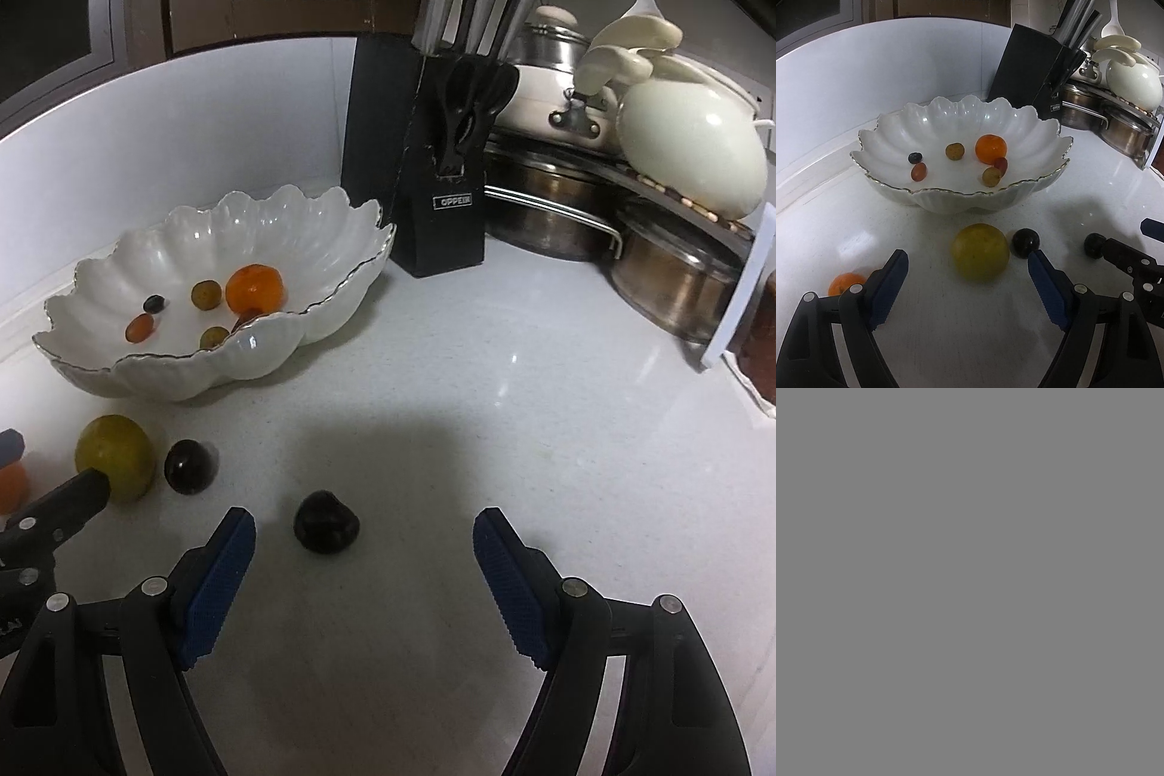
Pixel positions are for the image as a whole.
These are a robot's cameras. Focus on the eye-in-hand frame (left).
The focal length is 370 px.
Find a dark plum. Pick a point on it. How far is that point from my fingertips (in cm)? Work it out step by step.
Where the fingertips would meet: at (367, 511), depth ≈ 12.9 cm
Dark plum: at (328, 524), depth ≈ 14.6 cm
Forward = object depth − fingertip depth = 14.6 − 12.9 = 1.7 cm
Right of the fingertips ≈ -1.6 cm
Down from the fingertips ≈ 1.0 cm
Distance = √(forward² + right² + down²) = √(1.7² + (-1.6)² + 1.0²) = 2.5 cm
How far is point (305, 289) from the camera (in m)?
0.28
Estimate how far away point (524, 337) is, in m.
0.26
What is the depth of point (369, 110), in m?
0.24
